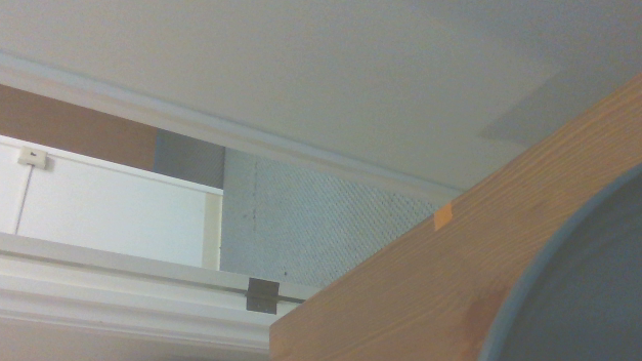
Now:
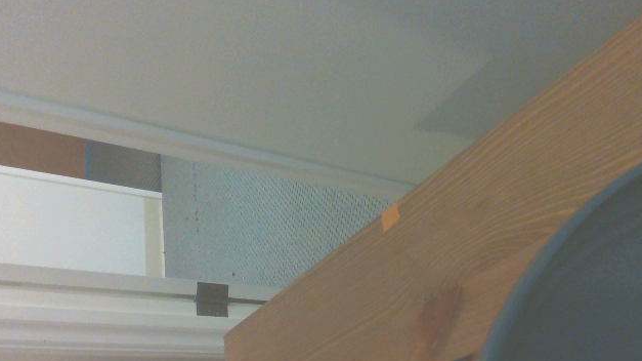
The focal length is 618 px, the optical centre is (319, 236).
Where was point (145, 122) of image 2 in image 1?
[212, 113]
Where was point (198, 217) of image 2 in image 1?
[255, 216]
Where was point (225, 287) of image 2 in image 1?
[276, 285]
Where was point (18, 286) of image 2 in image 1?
[81, 266]
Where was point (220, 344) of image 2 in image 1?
[266, 336]
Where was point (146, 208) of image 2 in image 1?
[207, 204]
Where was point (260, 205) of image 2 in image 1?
[317, 207]
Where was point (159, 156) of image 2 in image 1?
[224, 151]
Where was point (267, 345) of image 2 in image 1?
[311, 337]
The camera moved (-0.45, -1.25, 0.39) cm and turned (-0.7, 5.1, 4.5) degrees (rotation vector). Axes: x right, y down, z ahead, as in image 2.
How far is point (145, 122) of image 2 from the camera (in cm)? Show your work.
Match in image 1: (212, 113)
Lens distortion: small
Without the rotation = (212, 113) rotated by (0.7, -5.1, -4.5) degrees = (144, 114)
Shift in y = 114 − 122 = -8 px, too small to triangulate
Depth by eye ≈ 81.3 cm
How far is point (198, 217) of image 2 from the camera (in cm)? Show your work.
Match in image 1: (255, 216)
Lens distortion: small
Without the rotation = (255, 216) rotated by (0.7, -5.1, -4.5) degrees = (197, 215)
Shift in y = 215 − 217 = -2 px, too small to triangulate
Depth by eye ≈ 303.6 cm
